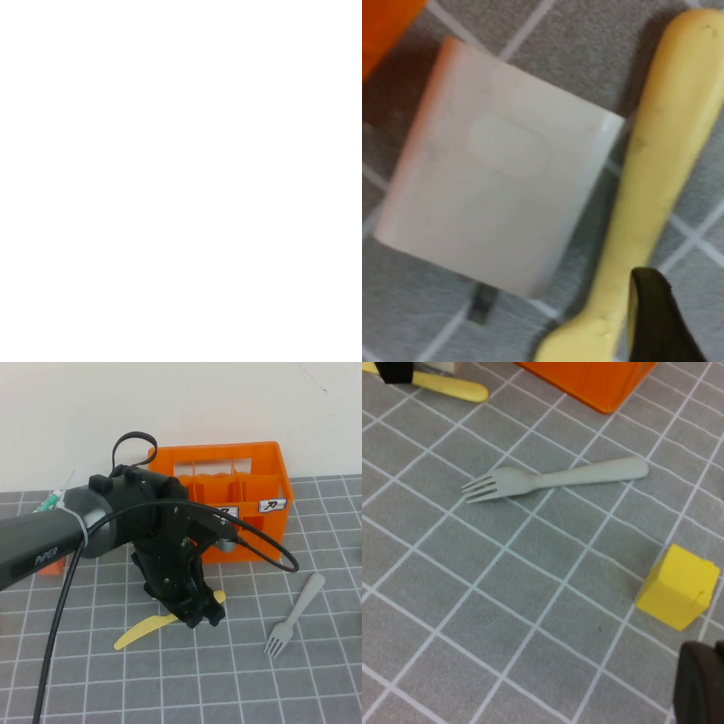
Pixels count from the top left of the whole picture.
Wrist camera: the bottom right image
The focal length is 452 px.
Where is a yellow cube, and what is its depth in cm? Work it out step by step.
Position in the image: (678, 587)
Edges: (662, 621), (695, 556)
Size in the image = √((695 - 662)² + (621 - 556)²) = 73 px
Actual size ≈ 4.9 cm
Depth = focal length · actual size / size in the image = 452 · 4.9 / 73 = 30.3 cm
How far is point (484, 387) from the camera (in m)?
0.391
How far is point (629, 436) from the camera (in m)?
0.405
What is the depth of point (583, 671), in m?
0.279
